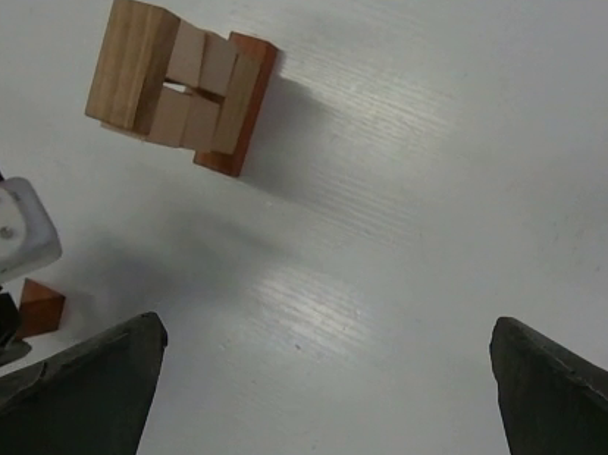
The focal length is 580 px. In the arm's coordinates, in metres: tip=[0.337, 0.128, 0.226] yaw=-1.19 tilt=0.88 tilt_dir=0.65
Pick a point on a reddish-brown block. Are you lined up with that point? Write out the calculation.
Reddish-brown block: pixel (41, 304)
Where the gripper would land if it went straight down: (449, 276)
Gap right in the picture ≈ -0.301 m
Gap up in the picture ≈ -0.026 m
Picture right, in the arm's axes = (cos(yaw), sin(yaw)) = (cos(-1.19), sin(-1.19)) = (0.372, -0.928)
Picture up, in the arm's axes = (-sin(yaw), cos(yaw)) = (0.928, 0.372)
Move = gap right × picture right + gap up × picture up = -0.301 × (0.372, -0.928) + (-0.026) × (0.928, 0.372) = (-0.136, 0.270) m
New position = tip + move = (0.337, 0.128) + (-0.136, 0.270) = (0.201, 0.398) m
Distance to move = √((-0.136)² + 0.270²) = 0.302 m
Lined up (within 0.02 m)? 0.302 ≥ 0.02, so no
